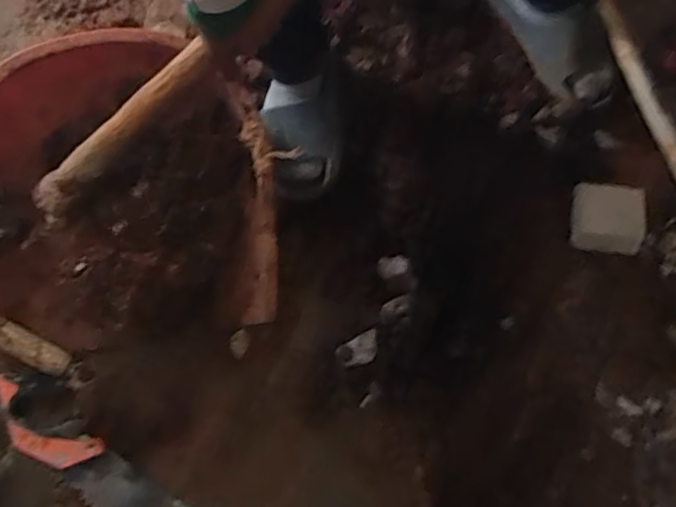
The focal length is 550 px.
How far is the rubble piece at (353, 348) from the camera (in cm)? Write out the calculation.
Edges: (335, 356), (376, 334)
Real span ≈ 6.5 cm
Apparent span = √((376 - 335)² + (356 - 334)²) = 47 px
Depth = focal length × real span / apparent span = 550 × 6.5 / 47 = 76.1 cm
